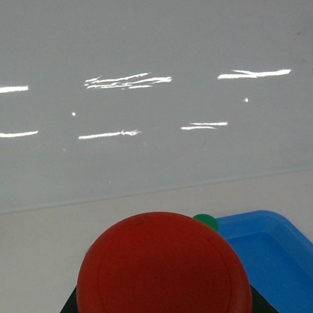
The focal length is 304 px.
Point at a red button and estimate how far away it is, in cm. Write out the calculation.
Location: (165, 285)
Edges: (77, 284), (249, 284)
Span in the image = 249 − 77 = 172 px
Physical span ≈ 3.9 cm
Depth = focal length × physical span ÷ span in the image = 304 × 3.9 ÷ 172 = 6.9 cm
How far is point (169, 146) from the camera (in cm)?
62.0
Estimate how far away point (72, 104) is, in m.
0.553
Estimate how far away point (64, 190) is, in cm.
58.5
